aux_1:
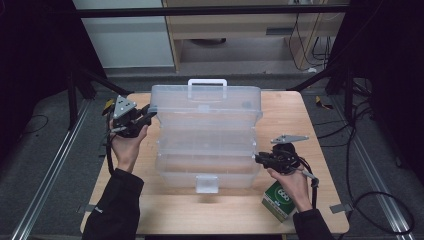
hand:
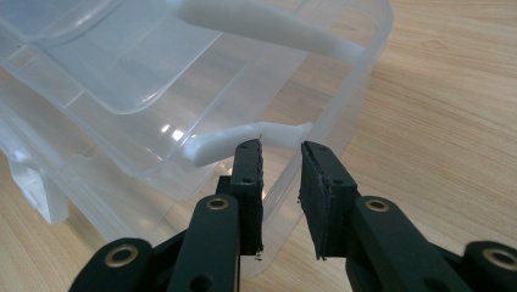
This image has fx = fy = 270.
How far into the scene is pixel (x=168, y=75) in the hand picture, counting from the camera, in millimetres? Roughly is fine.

It's about 292 mm away.

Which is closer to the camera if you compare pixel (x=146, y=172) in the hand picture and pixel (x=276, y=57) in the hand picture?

It looks like pixel (x=146, y=172) in the hand picture is nearer.

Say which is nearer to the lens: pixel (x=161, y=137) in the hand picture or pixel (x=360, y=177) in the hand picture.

Pixel (x=360, y=177) in the hand picture is closest.

